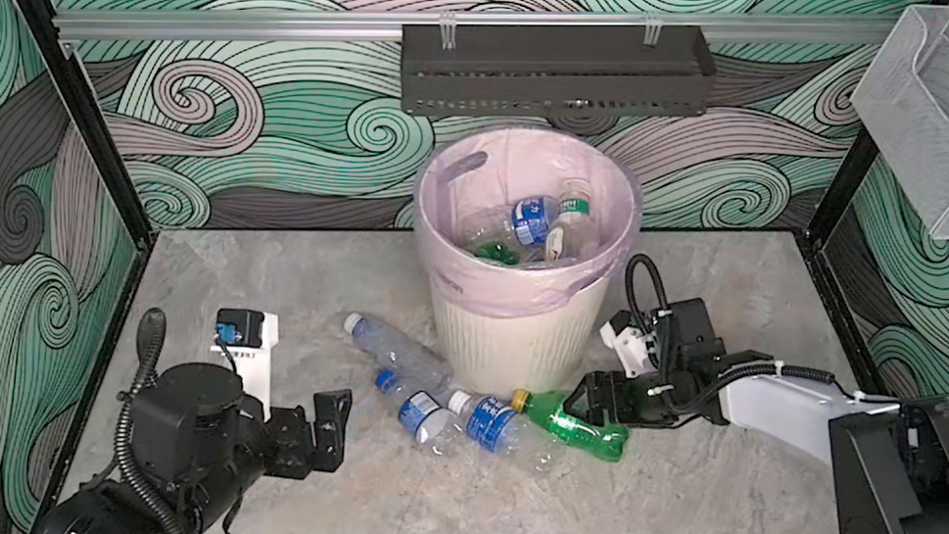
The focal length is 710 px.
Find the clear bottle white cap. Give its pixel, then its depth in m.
(393, 349), 1.025 m
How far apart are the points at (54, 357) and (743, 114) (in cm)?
108.9
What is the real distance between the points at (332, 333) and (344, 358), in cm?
5.3
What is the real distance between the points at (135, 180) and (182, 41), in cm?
28.9
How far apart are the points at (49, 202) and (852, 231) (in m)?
1.24
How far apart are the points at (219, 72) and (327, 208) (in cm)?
28.7
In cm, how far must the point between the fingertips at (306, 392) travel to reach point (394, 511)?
29.5
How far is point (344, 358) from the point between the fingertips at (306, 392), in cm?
37.2
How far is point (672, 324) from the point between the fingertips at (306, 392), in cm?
40.4
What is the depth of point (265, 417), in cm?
59.1
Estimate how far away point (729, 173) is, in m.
1.19
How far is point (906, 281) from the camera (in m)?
1.05
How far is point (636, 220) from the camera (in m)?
0.84
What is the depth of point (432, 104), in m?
1.06
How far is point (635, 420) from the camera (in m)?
0.86
